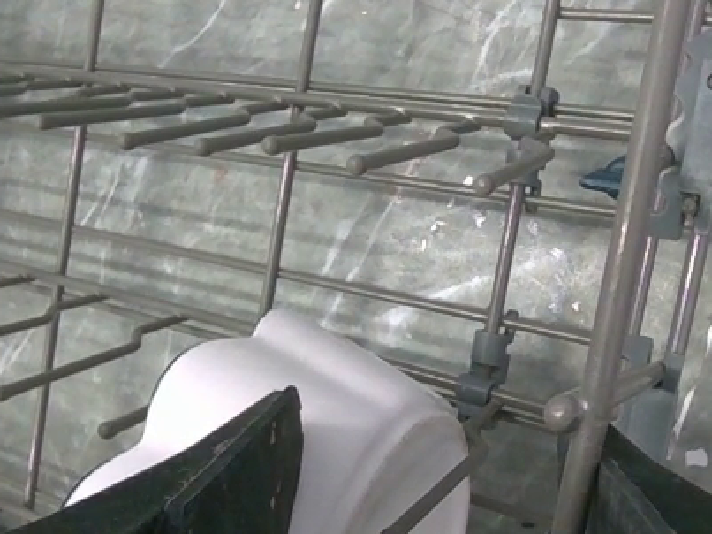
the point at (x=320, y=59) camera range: 13 inches
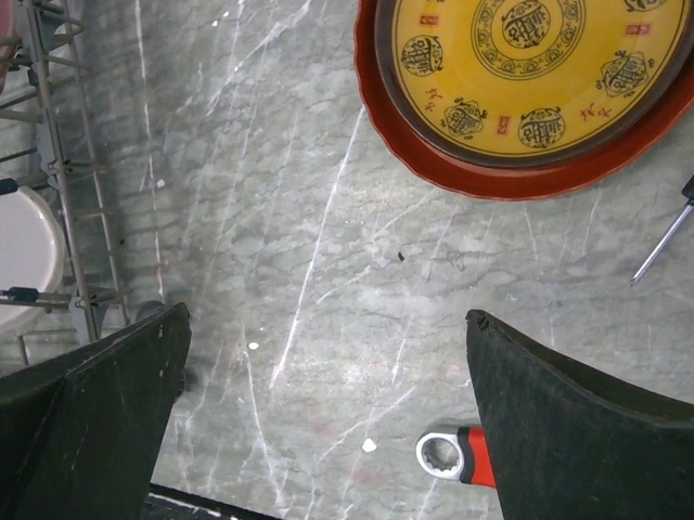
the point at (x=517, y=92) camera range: 10 inches
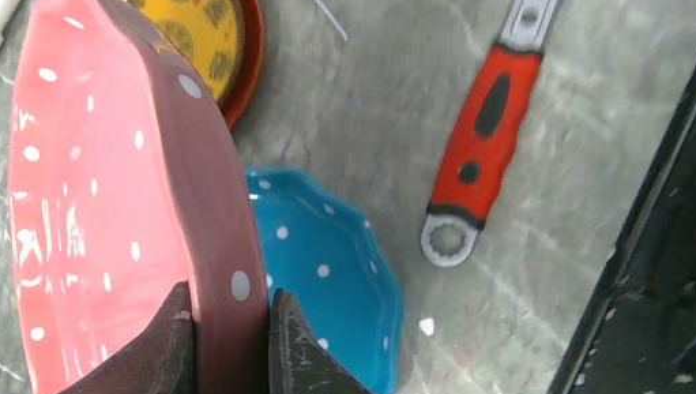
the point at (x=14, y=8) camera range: 19 inches
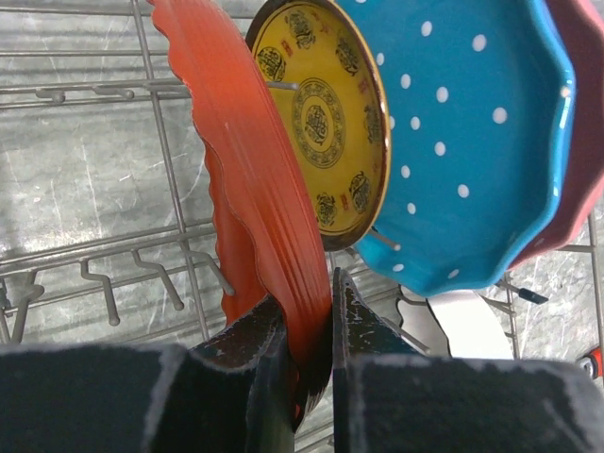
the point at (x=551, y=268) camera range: 19 inches
